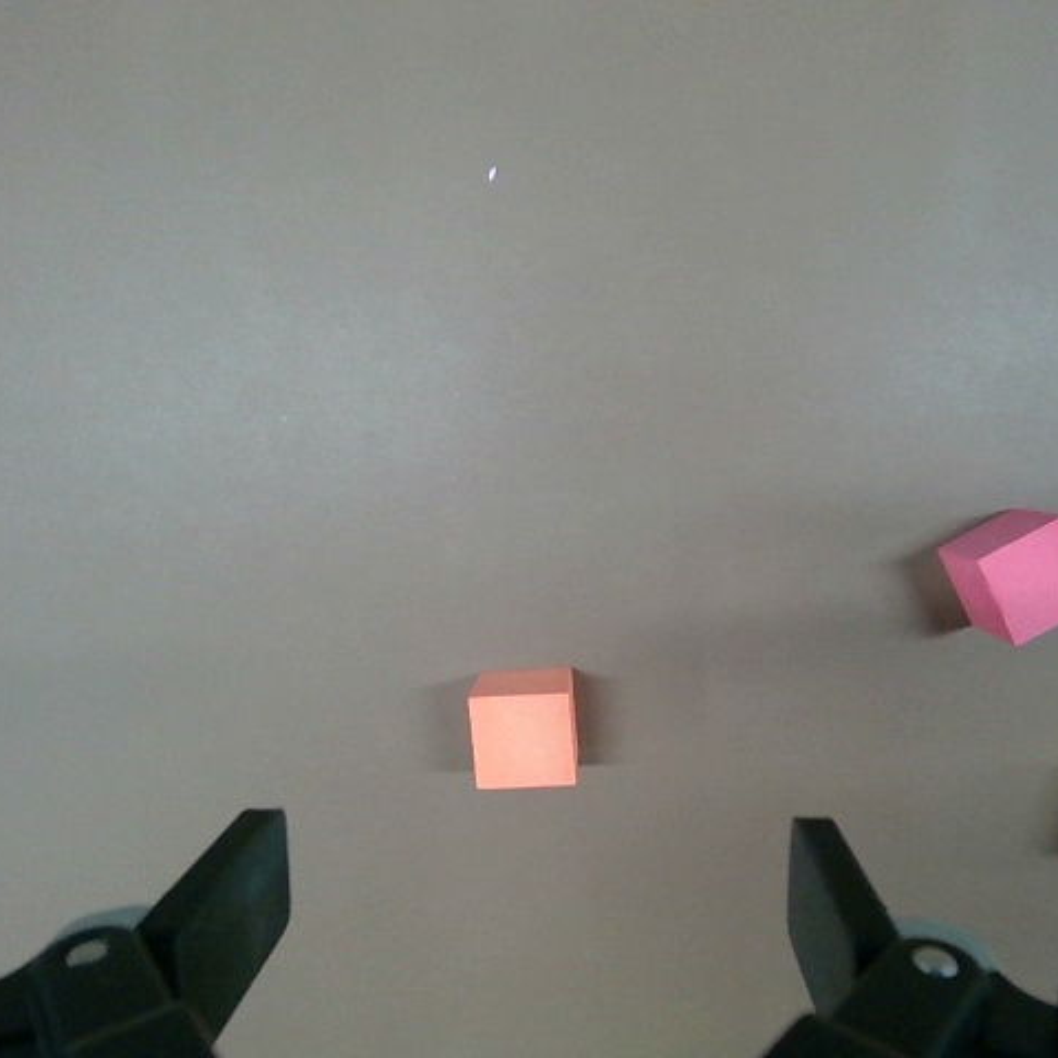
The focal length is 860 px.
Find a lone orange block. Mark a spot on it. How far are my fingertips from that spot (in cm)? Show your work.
Where the fingertips would meet: at (539, 861), depth ≈ 16.4 cm
Lone orange block: at (523, 730), depth ≈ 52.6 cm
Forward = object depth - fingertip depth = 52.6 - 16.4 = 36.2 cm
Right of the fingertips ≈ -3.3 cm
Down from the fingertips ≈ 5.6 cm
Straight-line distance = √(forward² + right² + down²) = √(36.2² + (-3.3)² + 5.6²) = 36.8 cm
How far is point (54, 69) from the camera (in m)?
0.54
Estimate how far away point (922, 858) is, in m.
0.60
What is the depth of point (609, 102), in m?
0.54
